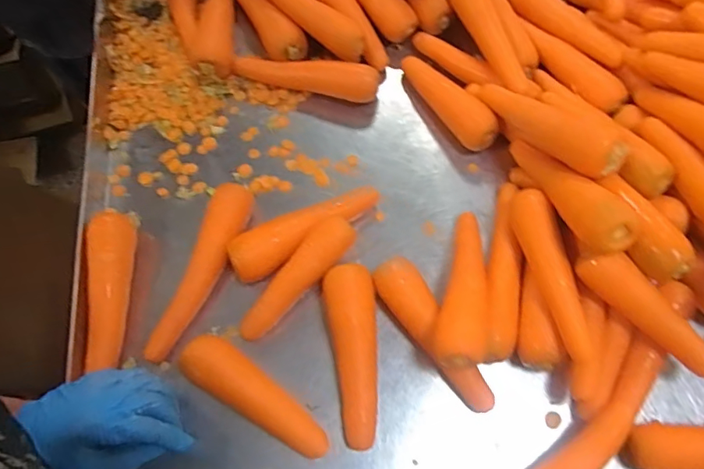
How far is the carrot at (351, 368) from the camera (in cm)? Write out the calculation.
Opposite edges: (345, 263), (361, 450)
Physical span ≈ 18.8 cm
Apparent span = √((361 − 345)² + (450 − 263)²) = 188 px
Focal length ≈ 490 px
Depth = focal length × physical span / apparent span = 490 × 18.8 / 188 = 49.0 cm
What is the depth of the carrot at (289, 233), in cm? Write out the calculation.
Opposite edges: (230, 266), (378, 192)
Physical span ≈ 18.1 cm
Apparent span = √((378 − 230)² + (266 − 192)²) = 165 px
Depth = focal length × physical span / apparent span = 490 × 18.1 / 165 = 53.8 cm
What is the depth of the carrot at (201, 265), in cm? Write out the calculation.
Opposite edges: (242, 186), (153, 364)
Physical span ≈ 21.1 cm
Apparent span = √((242 − 153)² + (364 − 186)²) = 199 px
Depth = focal length × physical span / apparent span = 490 × 21.1 / 199 = 52.0 cm
